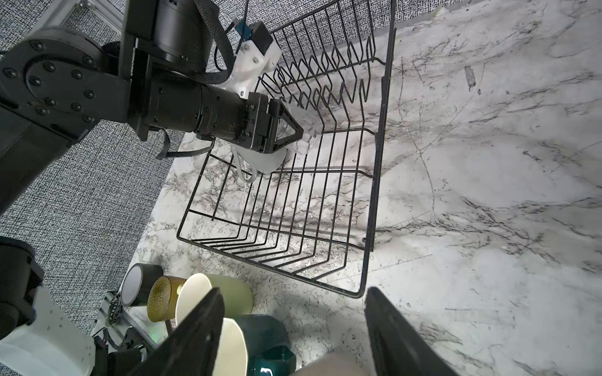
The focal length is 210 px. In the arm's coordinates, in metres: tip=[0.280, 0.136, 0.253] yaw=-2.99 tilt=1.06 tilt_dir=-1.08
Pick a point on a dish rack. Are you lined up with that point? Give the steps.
Dish rack: at (298, 221)
Where the gripper would land, going straight down: (387, 306)
Gap right in the image ≈ -0.134 m
Gap up in the image ≈ 0.132 m
Image right, in the arm's axes = (cos(yaw), sin(yaw)) = (cos(-2.99), sin(-2.99)) = (-0.989, -0.151)
Image up, in the arm's axes = (-sin(yaw), cos(yaw)) = (0.151, -0.989)
Move = gap right · image right + gap up · image up = -0.134 · (-0.989, -0.151) + 0.132 · (0.151, -0.989) = (0.152, -0.110) m
Goal = tip + move = (0.280, 0.136) + (0.152, -0.110) = (0.432, 0.026) m
Distance to move = √(0.152² + (-0.110)²) = 0.188 m
Lined up (within 0.02 m)? 0.188 ≥ 0.02, so no
